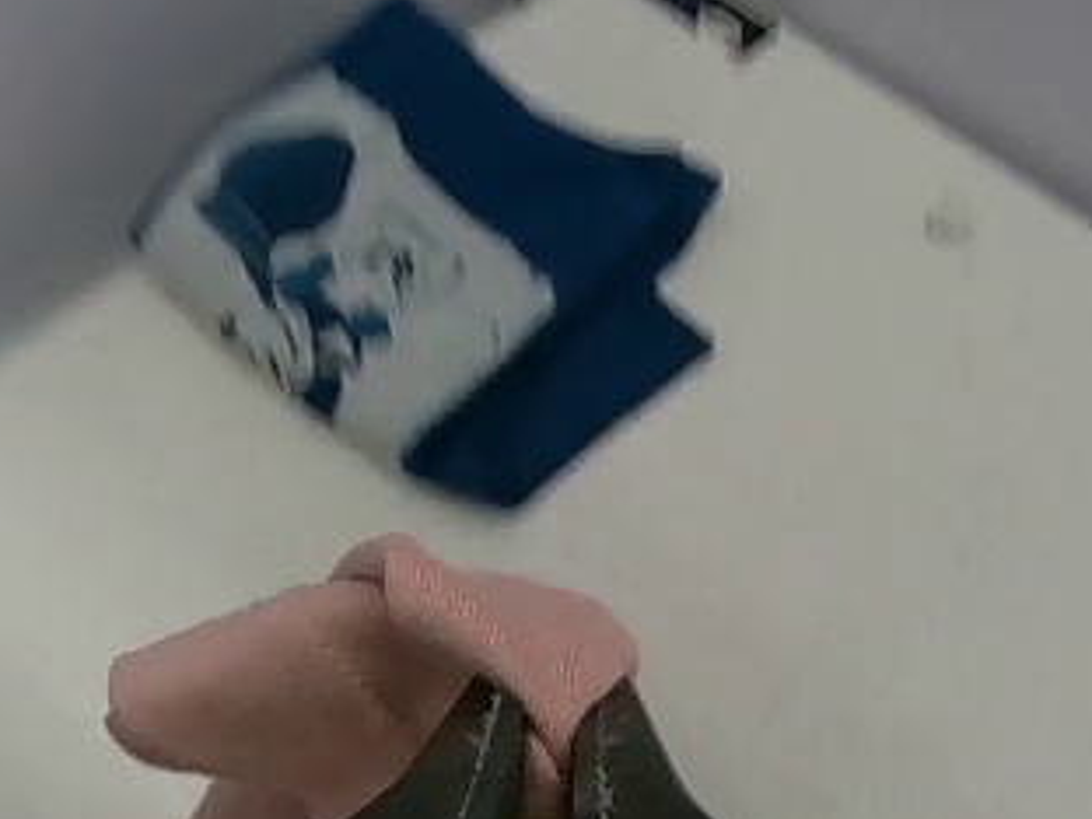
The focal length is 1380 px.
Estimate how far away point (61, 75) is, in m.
0.643
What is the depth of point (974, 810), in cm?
52.4
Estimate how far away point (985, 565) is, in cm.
57.1
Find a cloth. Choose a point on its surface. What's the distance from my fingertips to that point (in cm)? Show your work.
Where the fingertips would meet: at (555, 706), depth: about 14.9 cm
Cloth: at (421, 253), depth: about 59.7 cm
Ahead = object depth - fingertip depth = 59.7 - 14.9 = 44.8 cm
Right of the fingertips: about -7.7 cm
Down from the fingertips: about -14.7 cm
Distance = sqrt(ahead^2 + right^2 + down^2) = sqrt(44.8^2 + (-7.7)^2 + (-14.7)^2) = 47.8 cm
